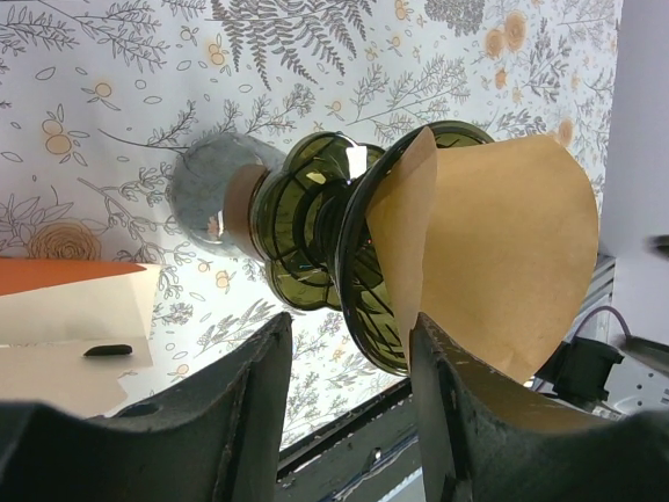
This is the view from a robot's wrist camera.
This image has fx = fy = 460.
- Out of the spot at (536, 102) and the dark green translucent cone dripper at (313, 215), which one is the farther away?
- I think the spot at (536, 102).
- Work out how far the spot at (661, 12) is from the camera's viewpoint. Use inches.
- The spot at (661, 12) sits about 25.4 in away.
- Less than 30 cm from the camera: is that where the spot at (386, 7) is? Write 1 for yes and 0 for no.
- 0
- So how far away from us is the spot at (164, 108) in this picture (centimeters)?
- 30.7 cm.
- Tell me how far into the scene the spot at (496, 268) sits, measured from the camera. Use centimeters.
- I'd estimate 17.0 cm.
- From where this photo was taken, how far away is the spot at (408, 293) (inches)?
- Maybe 6.0 in.
